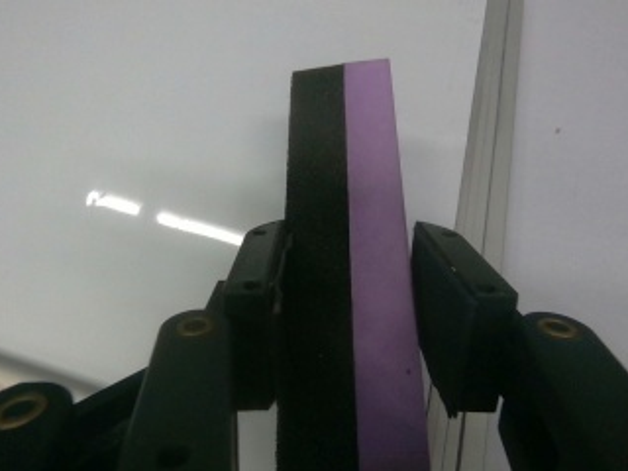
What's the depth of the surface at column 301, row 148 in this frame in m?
0.103
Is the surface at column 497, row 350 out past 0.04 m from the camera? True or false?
true
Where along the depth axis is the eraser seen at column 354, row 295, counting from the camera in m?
0.085
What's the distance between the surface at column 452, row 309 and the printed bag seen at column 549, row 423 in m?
no printed bag visible
